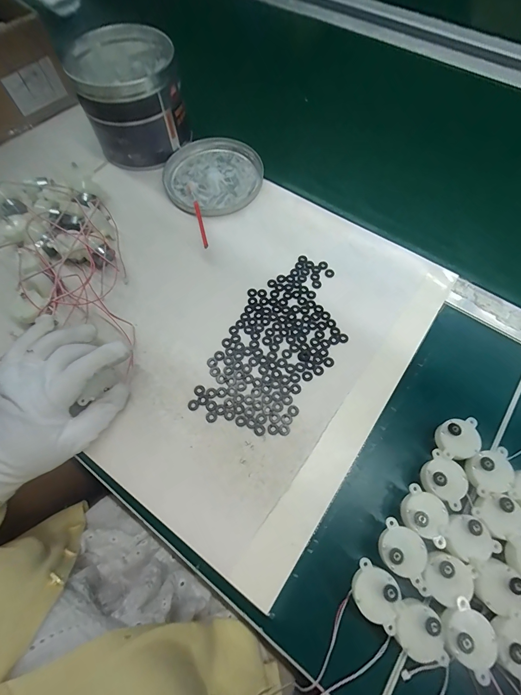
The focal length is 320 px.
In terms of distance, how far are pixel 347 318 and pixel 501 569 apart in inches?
9.34

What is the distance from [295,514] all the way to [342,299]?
22.0 centimetres

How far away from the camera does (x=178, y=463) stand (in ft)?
0.940

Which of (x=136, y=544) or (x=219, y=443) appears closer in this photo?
(x=219, y=443)

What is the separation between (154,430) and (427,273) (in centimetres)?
33.9

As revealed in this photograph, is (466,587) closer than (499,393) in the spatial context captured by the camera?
Yes

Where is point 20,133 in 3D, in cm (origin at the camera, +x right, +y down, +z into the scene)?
(-34.3, -30.4, 45.7)

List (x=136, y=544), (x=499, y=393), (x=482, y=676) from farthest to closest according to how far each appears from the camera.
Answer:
(x=136, y=544) > (x=499, y=393) > (x=482, y=676)

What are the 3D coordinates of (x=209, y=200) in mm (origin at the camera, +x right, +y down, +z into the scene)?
(-67, -193, 421)

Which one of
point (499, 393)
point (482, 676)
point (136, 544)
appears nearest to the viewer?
point (482, 676)

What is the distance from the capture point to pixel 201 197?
0.420 meters

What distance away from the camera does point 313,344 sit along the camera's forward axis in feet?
1.096

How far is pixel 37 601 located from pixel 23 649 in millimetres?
31

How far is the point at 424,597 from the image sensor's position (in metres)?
0.229

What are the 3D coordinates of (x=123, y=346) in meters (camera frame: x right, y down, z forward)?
(-0.124, -0.001, 0.291)

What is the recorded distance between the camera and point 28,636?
0.190 metres

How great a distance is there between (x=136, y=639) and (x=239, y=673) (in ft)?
0.521

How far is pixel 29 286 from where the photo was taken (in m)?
0.332

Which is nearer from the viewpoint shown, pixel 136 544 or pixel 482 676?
pixel 482 676

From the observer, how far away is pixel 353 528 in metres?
0.266

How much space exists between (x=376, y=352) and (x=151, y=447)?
0.239 meters

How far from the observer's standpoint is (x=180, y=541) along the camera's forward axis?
0.863 ft

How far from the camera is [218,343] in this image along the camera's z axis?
334mm
